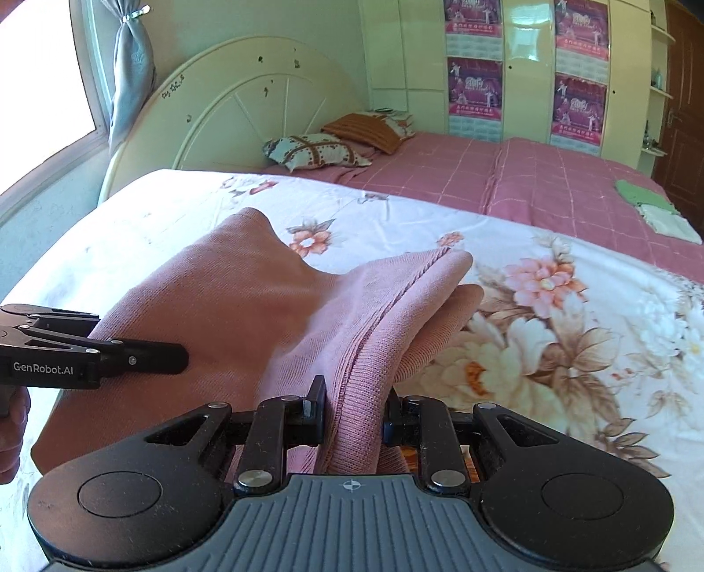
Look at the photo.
Which is nearer to the camera, would you say: the surface at (515, 207) or the surface at (589, 369)?
=> That would be the surface at (589, 369).
Which is nearer in depth, the surface at (287, 226) or the surface at (173, 548)?
=> The nearer one is the surface at (173, 548).
Along the viewing direction, how far away is the surface at (569, 412)?
=> About 19.7 centimeters.
